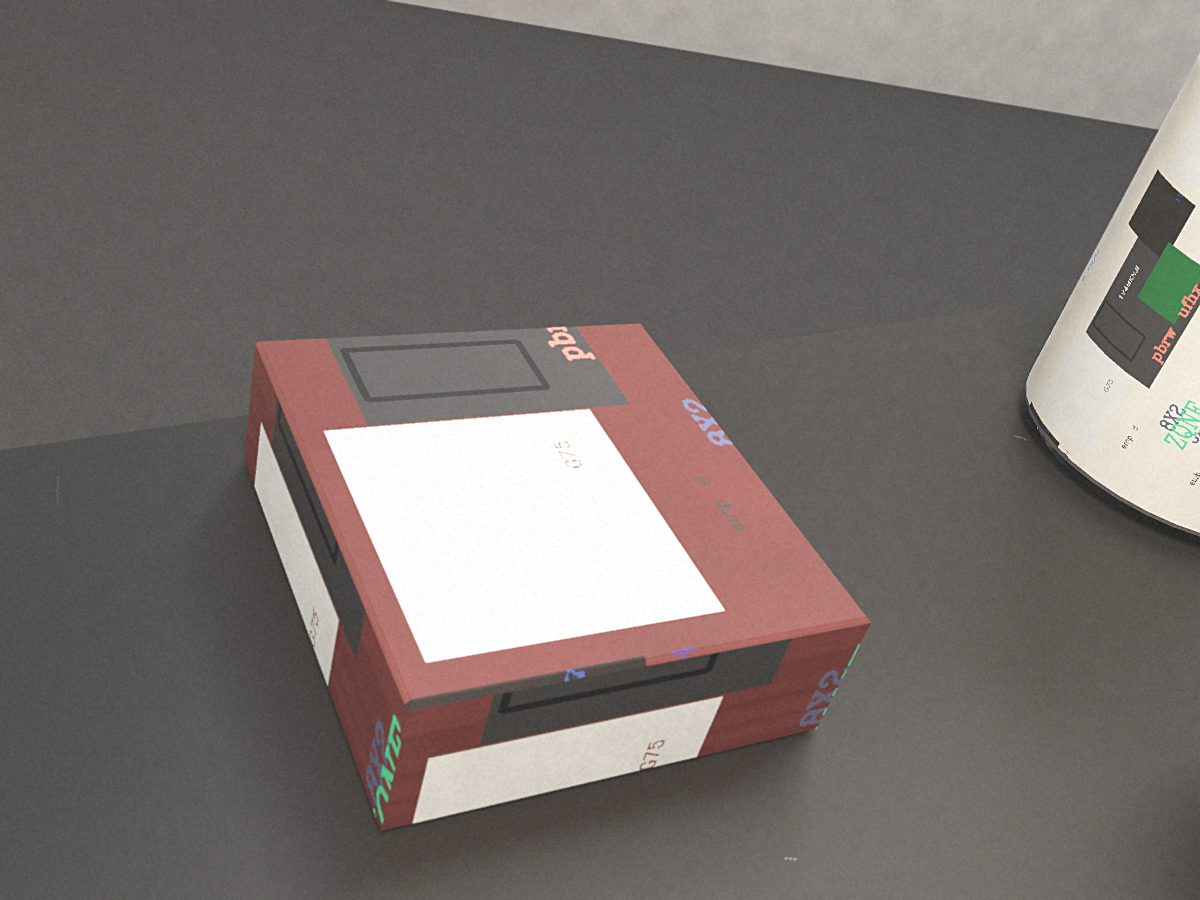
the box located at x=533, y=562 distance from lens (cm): 19
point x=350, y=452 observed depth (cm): 20
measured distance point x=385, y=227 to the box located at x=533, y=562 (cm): 168
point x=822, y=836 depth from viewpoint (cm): 20
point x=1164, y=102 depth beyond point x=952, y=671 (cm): 277
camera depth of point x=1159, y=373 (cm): 27
